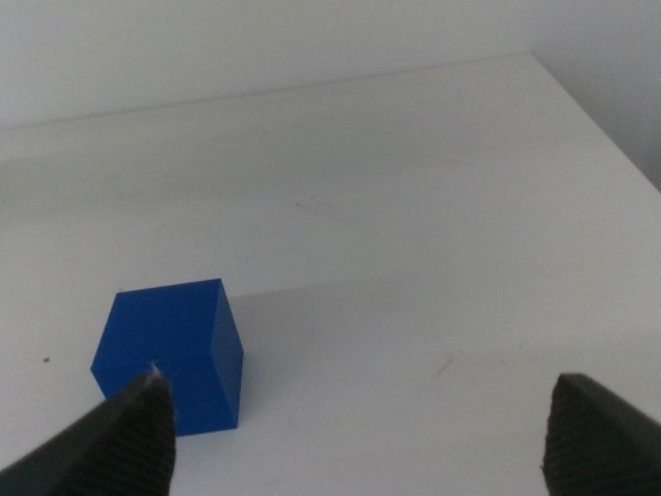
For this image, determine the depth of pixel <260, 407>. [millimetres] It's roughly 287 mm from the lens.
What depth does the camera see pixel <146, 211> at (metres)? The depth is 0.454 m.
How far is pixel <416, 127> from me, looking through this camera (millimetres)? Close to 508 mm.
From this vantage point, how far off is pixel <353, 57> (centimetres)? I'd say 60.9 cm.
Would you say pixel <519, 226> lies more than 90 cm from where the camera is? no
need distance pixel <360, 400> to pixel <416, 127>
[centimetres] Around 28.6 cm.
